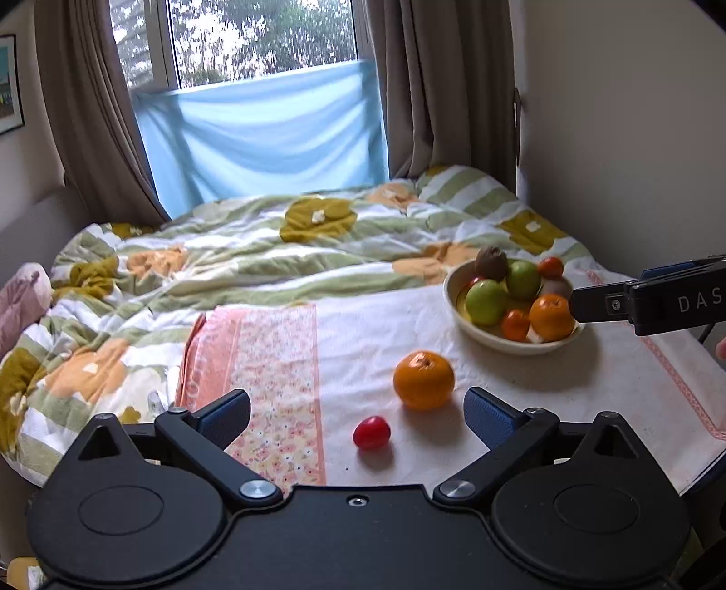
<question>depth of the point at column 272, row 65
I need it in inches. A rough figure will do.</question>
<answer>About 47 inches.</answer>
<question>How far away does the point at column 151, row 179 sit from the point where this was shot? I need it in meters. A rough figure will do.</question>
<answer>Estimated at 1.29 meters.</answer>
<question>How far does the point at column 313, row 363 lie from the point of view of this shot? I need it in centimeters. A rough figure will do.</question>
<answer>The point at column 313, row 363 sits about 39 centimeters away.</answer>
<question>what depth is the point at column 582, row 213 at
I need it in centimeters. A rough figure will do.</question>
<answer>I'd say 102 centimeters.</answer>
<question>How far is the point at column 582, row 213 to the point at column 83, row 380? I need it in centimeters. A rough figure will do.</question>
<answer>Just about 163 centimeters.</answer>
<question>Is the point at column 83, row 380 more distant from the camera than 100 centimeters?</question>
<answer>no</answer>
